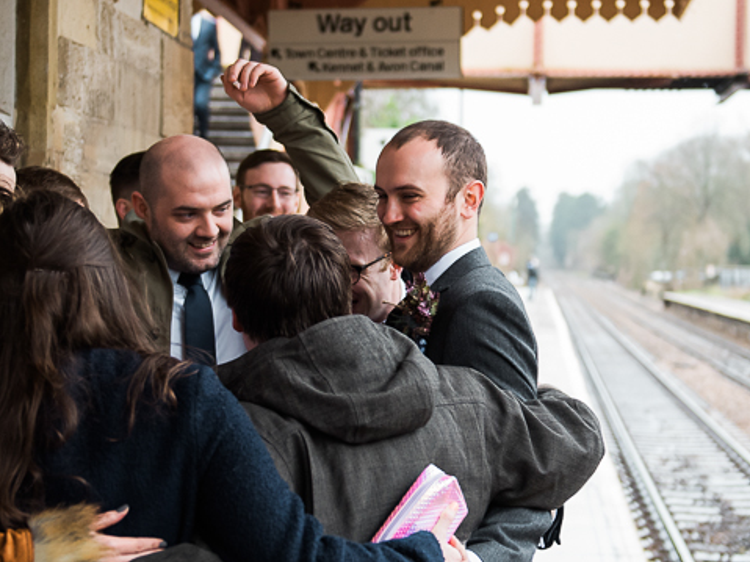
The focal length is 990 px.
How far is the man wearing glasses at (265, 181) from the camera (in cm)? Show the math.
Opposite edges: (269, 149), (269, 214)
Physical span ≈ 26.3 cm
Span in pixels = 214 − 149 = 65 px
Depth = focal length × physical span / span in pixels = 990 × 26.3 / 65 = 400.6 cm
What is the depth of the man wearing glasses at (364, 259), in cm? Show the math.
Opposite edges: (334, 188), (390, 312)
Physical span ≈ 34.7 cm
Span in pixels = √((390 − 334)² + (312 − 188)²) = 136 px
Depth = focal length × physical span / span in pixels = 990 × 34.7 / 136 = 252.6 cm
